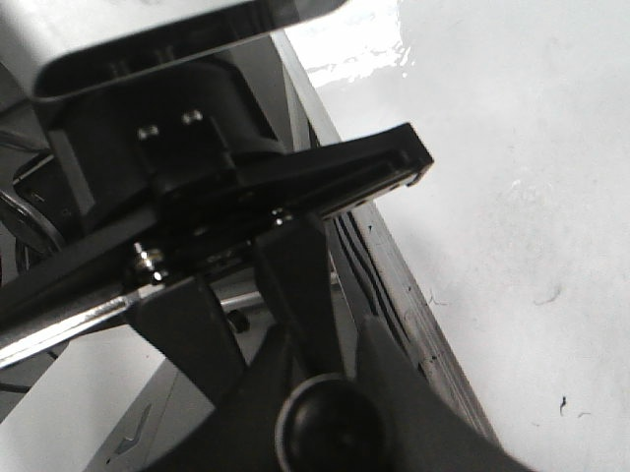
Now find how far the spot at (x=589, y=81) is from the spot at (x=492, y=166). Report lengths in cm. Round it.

7 cm

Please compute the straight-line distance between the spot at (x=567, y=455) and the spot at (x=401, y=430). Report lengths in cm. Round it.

18 cm

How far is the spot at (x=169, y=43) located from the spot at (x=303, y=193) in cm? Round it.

5 cm

